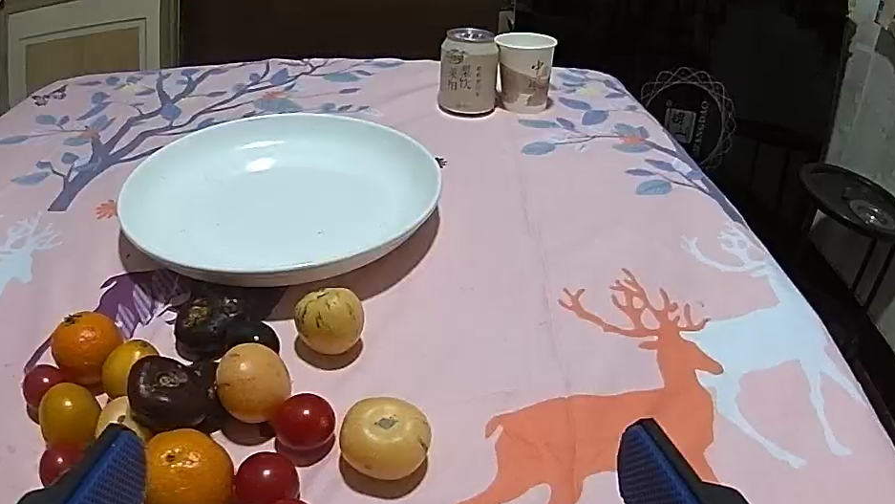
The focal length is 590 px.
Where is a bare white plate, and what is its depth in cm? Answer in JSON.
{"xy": [272, 199], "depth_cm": 48.3}
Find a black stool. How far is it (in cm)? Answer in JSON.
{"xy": [856, 203], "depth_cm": 111.9}
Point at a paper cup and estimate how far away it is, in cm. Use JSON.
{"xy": [522, 52], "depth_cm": 61.1}
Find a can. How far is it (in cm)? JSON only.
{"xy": [468, 56], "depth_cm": 60.9}
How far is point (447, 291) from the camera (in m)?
0.396
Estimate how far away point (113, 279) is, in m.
0.403
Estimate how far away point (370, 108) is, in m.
0.658
